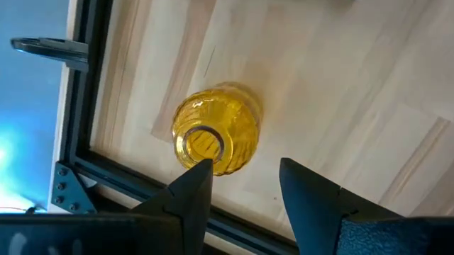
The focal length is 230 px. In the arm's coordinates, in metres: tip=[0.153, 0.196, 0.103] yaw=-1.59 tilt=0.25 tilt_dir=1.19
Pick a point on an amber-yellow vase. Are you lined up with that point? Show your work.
Amber-yellow vase: at (216, 138)
Spot straight below the gripper: (268, 119)
Offset right in the image ≈ -0.025 m
Offset up in the image ≈ 0.007 m, after correcting for the viewing angle (in raw pixels, the point is below the landing spot)
Image right, in the arm's axes = (cos(yaw), sin(yaw)) = (cos(-1.59), sin(-1.59)) = (-0.019, -1.000)
Image up, in the arm's axes = (-sin(yaw), cos(yaw)) = (1.000, -0.019)
Move = offset right * image right + offset up * image up = -0.025 * (-0.019, -1.000) + 0.007 * (1.000, -0.019) = (0.007, 0.025) m
Target = tip + move = (0.153, 0.196) + (0.007, 0.025) = (0.160, 0.221) m
Distance to move = sqrt(0.007^2 + 0.025^2) = 0.026 m
Lined up (within 0.02 m)? 0.026 >= 0.02, so no
